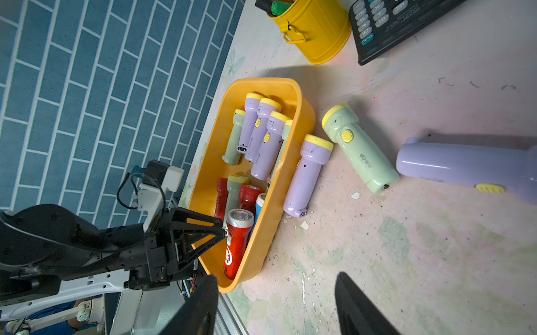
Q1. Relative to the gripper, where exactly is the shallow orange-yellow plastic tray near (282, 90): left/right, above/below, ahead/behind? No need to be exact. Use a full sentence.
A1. Relative to the jaws and in their own frame, the shallow orange-yellow plastic tray is 2cm to the right, 6cm up and 30cm forward.

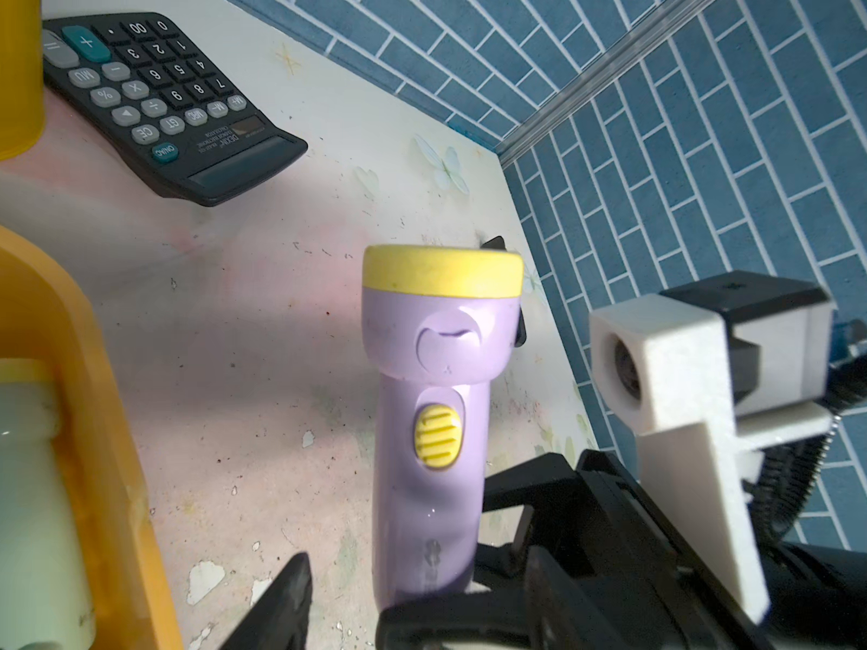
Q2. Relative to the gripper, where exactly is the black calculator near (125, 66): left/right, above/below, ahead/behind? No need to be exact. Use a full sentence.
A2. Relative to the jaws and in their own frame, the black calculator is 20cm to the left, 14cm up and 23cm forward.

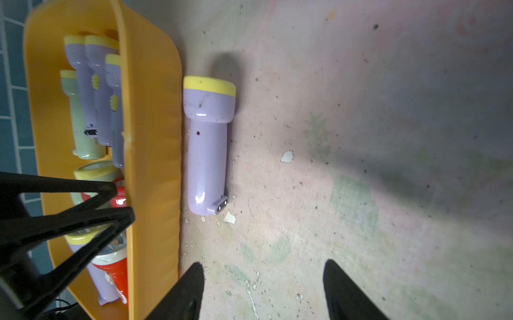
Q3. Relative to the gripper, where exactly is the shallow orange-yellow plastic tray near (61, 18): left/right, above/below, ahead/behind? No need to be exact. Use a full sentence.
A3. Relative to the jaws and in their own frame, the shallow orange-yellow plastic tray is 21cm to the left, 13cm up and 17cm forward.

